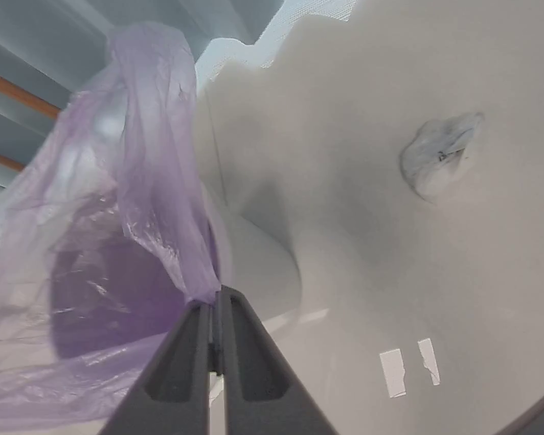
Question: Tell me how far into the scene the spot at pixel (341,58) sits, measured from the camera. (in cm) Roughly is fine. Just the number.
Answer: 42

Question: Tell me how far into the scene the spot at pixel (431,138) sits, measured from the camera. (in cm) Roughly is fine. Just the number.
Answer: 30

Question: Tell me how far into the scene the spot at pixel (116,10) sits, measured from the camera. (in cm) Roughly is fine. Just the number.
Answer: 32

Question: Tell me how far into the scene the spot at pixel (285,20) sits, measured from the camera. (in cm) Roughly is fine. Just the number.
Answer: 48

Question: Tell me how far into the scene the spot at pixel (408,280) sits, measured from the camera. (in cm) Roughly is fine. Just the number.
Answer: 32

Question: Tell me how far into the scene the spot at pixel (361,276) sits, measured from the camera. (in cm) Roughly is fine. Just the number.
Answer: 34

